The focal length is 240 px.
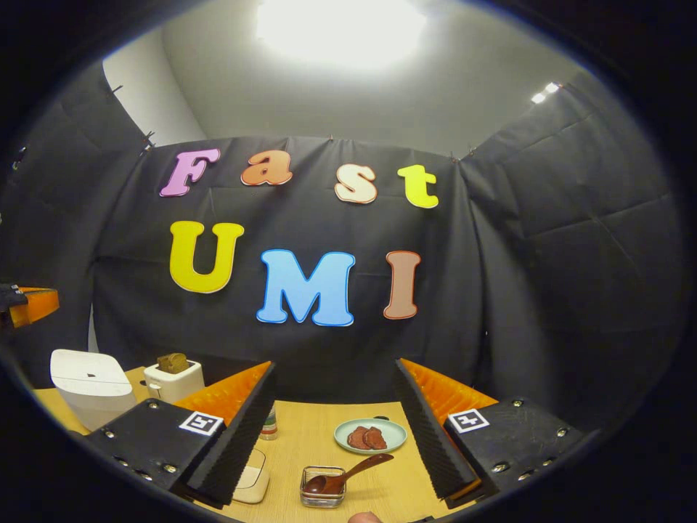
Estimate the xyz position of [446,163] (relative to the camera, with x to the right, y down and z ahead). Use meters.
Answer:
(0.590, -0.658, 1.192)

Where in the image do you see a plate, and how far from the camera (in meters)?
[370,434], 0.458 meters

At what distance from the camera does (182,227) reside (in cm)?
79.7

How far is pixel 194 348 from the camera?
0.703 m

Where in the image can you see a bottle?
[268, 425]

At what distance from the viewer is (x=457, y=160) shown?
1.225 m

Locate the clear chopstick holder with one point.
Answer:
(321,497)

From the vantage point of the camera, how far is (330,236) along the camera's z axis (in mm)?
909

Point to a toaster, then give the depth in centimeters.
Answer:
[172,379], 42.2 centimeters

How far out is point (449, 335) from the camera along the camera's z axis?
2.701 ft

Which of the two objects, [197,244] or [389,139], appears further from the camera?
[389,139]

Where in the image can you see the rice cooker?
[89, 384]

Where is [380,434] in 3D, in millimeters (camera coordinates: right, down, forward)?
(99, 535, 464)

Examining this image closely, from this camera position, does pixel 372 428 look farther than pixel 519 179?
No

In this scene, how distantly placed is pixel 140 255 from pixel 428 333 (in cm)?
129.7

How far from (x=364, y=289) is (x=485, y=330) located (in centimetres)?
52.2

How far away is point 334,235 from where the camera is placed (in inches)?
35.91

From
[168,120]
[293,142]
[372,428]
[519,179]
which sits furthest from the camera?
[168,120]

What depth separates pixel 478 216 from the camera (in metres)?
0.961

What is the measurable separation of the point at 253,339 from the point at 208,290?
0.274m

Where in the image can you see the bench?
[303, 442]

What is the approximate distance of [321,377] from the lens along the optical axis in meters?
0.764

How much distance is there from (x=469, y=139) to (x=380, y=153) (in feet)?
5.437
